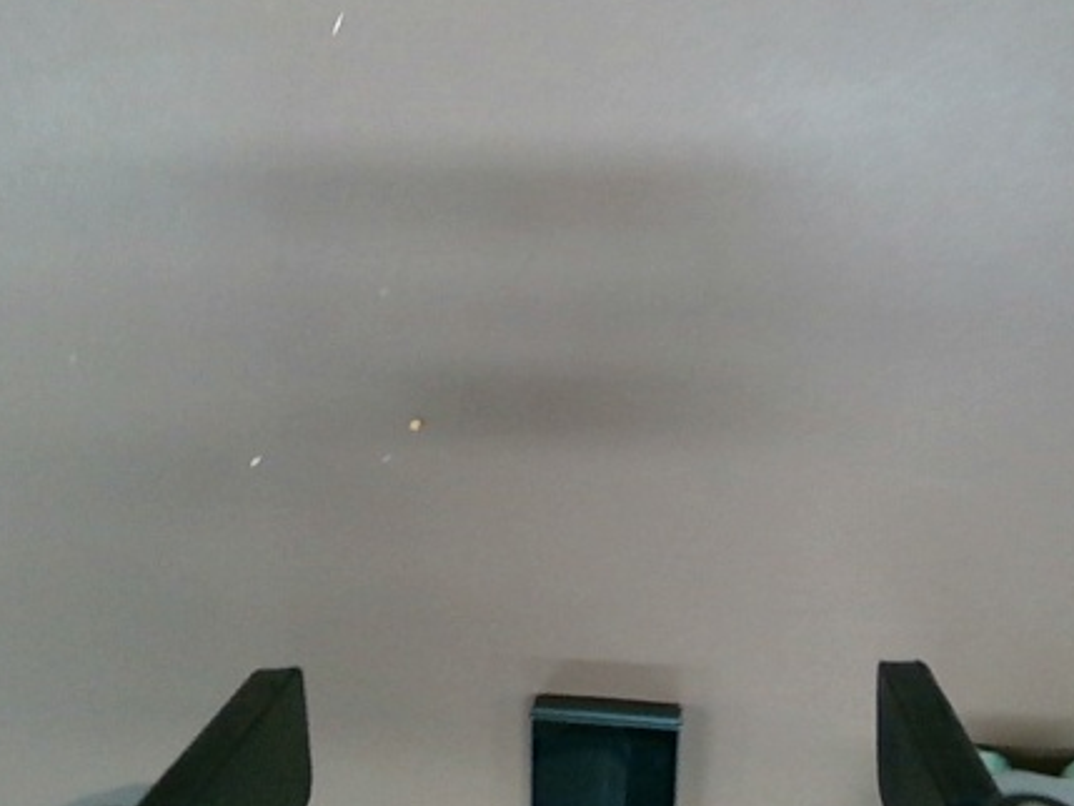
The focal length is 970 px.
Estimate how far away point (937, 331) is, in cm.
42.0
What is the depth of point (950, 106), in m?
0.403
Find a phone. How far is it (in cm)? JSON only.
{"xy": [604, 779], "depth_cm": 45.8}
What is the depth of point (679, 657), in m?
0.459
